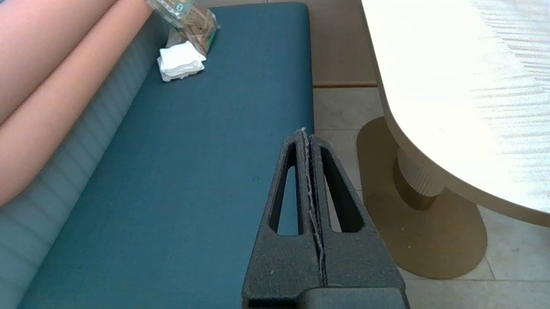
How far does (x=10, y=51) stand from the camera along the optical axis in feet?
1.676

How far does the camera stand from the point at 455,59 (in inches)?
16.71

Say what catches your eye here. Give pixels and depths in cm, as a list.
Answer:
- folded white napkin [180,62]: 95.0 cm
- snack packet [180,8]: 97.8 cm

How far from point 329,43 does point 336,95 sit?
0.264 metres

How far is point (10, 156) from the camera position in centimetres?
49.5

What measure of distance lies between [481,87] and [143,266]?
61.0 centimetres

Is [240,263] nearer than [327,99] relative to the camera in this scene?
Yes

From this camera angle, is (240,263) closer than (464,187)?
No

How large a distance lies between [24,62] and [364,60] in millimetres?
1375

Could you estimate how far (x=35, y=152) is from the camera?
53.8 centimetres

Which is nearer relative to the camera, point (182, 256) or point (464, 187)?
point (464, 187)

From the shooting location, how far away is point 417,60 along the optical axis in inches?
16.81

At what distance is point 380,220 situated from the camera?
1097mm

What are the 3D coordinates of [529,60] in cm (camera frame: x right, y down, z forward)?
(34.6, -12.8, 41.4)

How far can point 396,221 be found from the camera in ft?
3.572

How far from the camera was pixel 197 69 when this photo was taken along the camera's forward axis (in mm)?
974

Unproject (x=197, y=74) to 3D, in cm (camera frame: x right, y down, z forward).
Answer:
(-24.4, -25.3, 97.8)

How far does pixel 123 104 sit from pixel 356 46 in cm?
110.7
